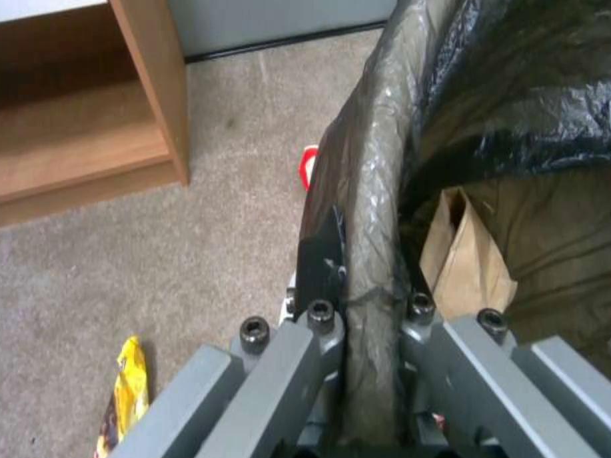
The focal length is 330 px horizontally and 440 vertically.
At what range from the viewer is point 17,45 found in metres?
0.706

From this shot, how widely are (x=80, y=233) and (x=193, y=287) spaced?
0.248 metres

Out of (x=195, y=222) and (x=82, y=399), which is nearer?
(x=82, y=399)

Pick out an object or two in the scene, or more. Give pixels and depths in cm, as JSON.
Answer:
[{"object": "yellow wrapper", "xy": [128, 388], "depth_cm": 44.3}]

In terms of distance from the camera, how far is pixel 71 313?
531 millimetres

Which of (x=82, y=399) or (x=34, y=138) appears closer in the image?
(x=82, y=399)

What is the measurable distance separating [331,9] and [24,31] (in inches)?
27.02

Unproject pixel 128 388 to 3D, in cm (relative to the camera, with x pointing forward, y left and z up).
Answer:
(44.3, 24.1, -16.3)

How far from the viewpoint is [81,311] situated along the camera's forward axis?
53.2 cm

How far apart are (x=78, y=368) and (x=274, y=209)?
36.3 centimetres

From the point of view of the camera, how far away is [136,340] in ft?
1.524

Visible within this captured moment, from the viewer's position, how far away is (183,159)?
63.8 centimetres

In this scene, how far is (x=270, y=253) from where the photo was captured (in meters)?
0.571

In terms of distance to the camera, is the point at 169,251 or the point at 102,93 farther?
the point at 102,93

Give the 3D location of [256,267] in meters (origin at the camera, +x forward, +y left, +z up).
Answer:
(0.559, 0.084, -0.049)

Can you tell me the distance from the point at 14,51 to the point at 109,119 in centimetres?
29.1

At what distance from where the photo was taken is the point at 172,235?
0.595 metres

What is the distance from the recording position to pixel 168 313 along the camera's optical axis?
1.728 ft
